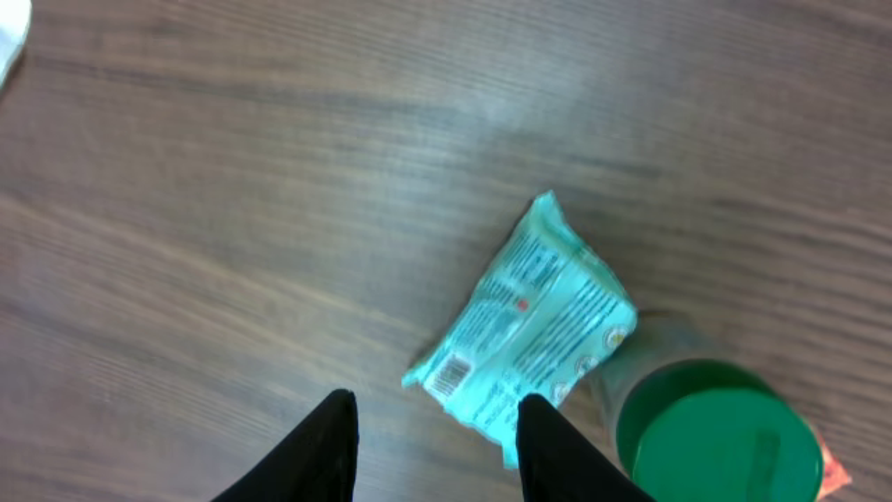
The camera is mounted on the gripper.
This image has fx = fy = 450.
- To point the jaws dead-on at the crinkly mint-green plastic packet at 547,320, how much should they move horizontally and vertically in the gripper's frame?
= right by 5.0 cm / down by 5.0 cm
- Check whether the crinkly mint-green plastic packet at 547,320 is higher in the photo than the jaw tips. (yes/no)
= yes
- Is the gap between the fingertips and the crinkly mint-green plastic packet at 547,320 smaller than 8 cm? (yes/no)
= no
